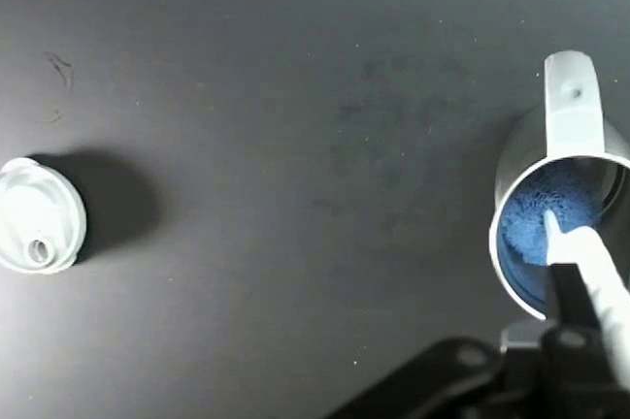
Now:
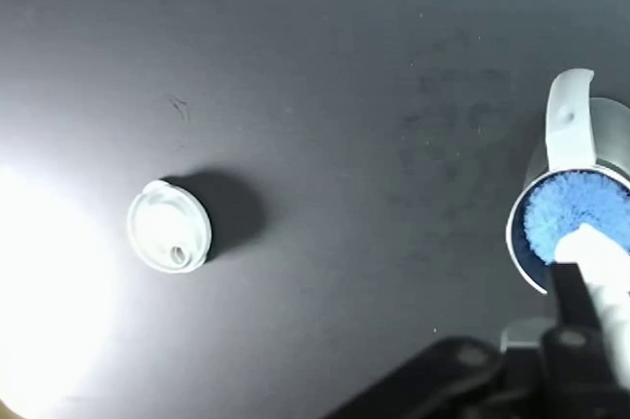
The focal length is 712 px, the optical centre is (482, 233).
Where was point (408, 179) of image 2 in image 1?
[340, 180]
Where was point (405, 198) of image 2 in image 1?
[334, 202]
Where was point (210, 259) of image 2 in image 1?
[81, 260]
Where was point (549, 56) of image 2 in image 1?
[518, 51]
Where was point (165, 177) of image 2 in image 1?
[33, 155]
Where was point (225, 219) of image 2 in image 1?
[106, 212]
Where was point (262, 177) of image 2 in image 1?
[159, 164]
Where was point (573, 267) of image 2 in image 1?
on the gripper
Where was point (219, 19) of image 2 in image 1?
out of view
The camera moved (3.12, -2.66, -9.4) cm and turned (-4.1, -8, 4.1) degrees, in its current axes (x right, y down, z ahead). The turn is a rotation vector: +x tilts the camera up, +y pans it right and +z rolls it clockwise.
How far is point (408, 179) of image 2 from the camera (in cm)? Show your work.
In image 1: (340, 180)
Lens distortion: small
Without the rotation = (340, 180) rotated by (4.1, 8, -4.1) degrees = (435, 136)
Shift in y = 136 - 179 = -43 px
Pixels from centre = 136 - 233 = -97 px
Depth = (focal length * move down - pixels from centre * move ahead) / shift = (712 * (-2.66) - (-97) * (-9.4)) / (-43) = (-1893.92 - 911.8) / (-43) = -2805.72 / (-43) = 65.2 cm
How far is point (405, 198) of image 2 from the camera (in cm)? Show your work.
In image 1: (334, 202)
Lens distortion: small
Without the rotation = (334, 202) rotated by (4.1, 8, -4.1) degrees = (431, 159)
Shift in y = 159 - 198 = -39 px
Pixels from centre = 159 - 233 = -74 px
Depth = (focal length * move down - pixels from centre * move ahead) / shift = (712 * (-2.66) - (-74) * (-9.4)) / (-39) = (-1893.92 - 695.6) / (-39) = -2589.52 / (-39) = 66.4 cm
